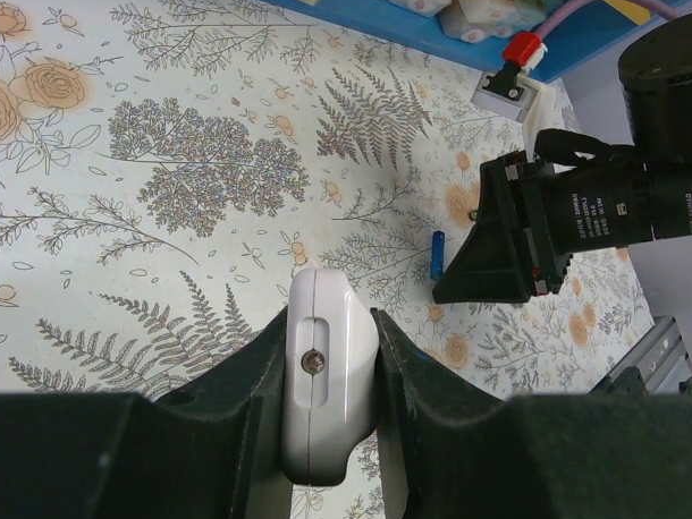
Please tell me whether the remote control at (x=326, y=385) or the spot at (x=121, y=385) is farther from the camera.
spot at (x=121, y=385)
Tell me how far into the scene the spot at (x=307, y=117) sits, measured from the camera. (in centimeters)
34
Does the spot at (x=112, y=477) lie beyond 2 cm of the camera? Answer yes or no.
yes
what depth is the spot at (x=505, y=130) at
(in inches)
21
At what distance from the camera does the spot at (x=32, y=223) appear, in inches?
8
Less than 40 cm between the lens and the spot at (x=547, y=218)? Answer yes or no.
yes
